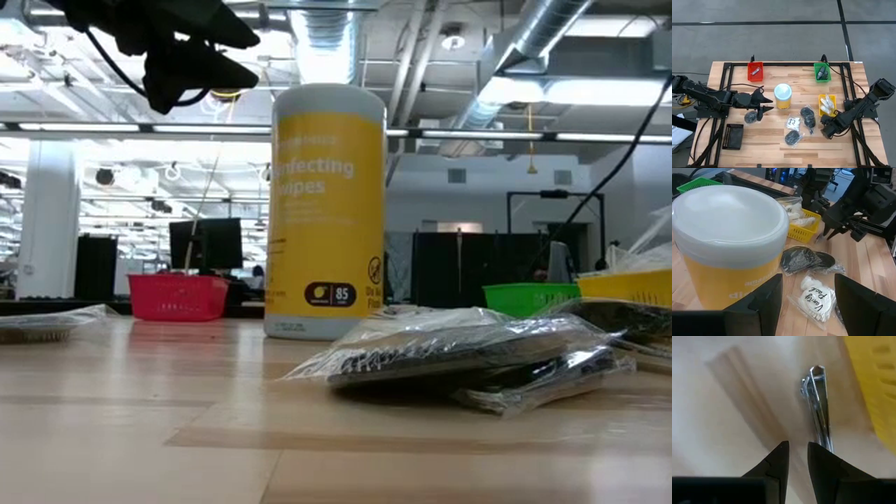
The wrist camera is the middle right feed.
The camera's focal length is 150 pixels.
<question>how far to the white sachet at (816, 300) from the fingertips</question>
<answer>21.9 cm</answer>
